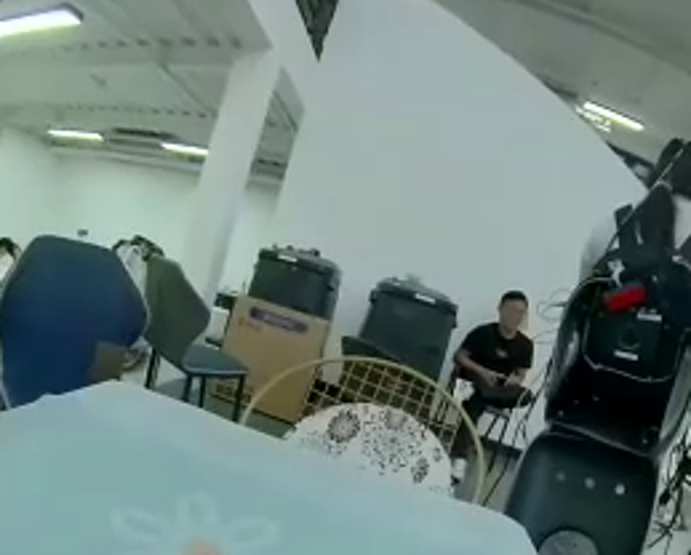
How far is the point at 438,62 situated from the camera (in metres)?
3.288

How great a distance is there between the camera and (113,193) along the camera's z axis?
4.679 m

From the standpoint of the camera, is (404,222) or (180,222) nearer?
(404,222)

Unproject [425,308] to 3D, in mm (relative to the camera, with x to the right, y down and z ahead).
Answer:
(496, 182, 2501)

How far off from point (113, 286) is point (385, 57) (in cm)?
313.5

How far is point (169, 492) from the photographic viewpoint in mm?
306

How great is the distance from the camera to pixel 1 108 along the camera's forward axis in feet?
13.668

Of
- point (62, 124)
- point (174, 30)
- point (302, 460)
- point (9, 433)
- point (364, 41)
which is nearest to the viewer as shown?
point (9, 433)

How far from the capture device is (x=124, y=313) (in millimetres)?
1042

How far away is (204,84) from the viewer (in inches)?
146.65

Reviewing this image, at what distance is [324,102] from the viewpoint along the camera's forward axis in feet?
11.095

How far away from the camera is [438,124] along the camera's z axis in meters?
3.237

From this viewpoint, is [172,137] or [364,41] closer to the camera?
[364,41]

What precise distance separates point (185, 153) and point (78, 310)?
4.305m

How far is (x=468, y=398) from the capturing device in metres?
2.477

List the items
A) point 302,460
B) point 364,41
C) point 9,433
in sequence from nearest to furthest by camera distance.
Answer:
point 9,433
point 302,460
point 364,41

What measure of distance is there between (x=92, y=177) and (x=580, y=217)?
534.5 cm

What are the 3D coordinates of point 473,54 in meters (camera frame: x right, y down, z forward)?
(1.071, -1.871, 3.263)

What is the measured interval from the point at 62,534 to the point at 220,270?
2516 millimetres

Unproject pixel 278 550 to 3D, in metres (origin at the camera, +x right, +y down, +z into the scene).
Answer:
(-0.051, 0.223, 0.277)

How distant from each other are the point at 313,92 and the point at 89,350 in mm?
3074

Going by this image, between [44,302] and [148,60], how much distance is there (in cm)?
317.2
